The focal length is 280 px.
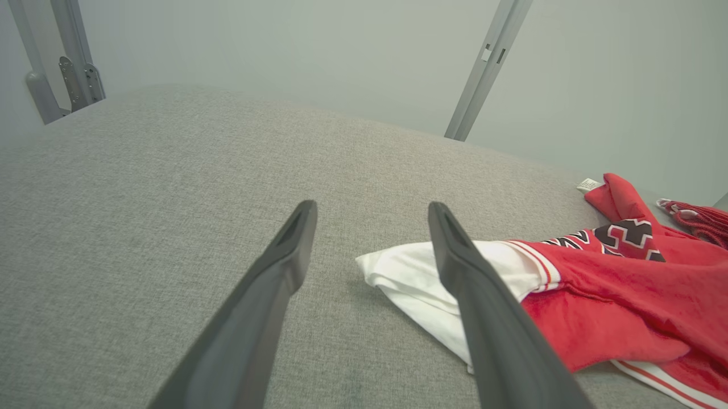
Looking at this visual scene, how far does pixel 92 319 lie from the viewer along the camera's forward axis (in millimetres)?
146

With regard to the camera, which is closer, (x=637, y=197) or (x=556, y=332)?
(x=556, y=332)

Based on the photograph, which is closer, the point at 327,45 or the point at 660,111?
the point at 327,45

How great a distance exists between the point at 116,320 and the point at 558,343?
0.864 feet

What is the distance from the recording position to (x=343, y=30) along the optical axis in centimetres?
64.3

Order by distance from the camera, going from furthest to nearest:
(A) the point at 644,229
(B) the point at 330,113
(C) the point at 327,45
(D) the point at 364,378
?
(C) the point at 327,45 > (B) the point at 330,113 > (A) the point at 644,229 > (D) the point at 364,378

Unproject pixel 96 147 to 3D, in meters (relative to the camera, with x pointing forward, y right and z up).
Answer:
(0.253, -0.251, 0.045)

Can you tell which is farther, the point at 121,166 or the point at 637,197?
the point at 637,197

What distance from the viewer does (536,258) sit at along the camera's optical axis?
7.70 inches

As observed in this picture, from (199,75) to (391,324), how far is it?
2.577ft

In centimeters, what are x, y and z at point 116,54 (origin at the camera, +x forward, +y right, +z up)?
(66.9, -61.8, 35.7)

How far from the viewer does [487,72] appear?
0.698m

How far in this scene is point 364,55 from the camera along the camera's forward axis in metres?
0.673

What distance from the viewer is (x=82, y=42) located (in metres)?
0.651

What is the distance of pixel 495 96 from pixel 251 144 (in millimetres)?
674

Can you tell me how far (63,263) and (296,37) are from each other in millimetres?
644

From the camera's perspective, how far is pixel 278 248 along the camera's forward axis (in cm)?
8.0

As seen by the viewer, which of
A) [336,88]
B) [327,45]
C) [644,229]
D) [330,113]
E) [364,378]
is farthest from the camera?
[336,88]

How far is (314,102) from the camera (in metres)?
0.740

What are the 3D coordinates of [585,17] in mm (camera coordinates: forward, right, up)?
(617, 518, 415)

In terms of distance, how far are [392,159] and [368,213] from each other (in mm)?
112

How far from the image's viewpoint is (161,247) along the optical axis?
0.186 meters

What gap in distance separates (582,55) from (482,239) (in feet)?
2.324
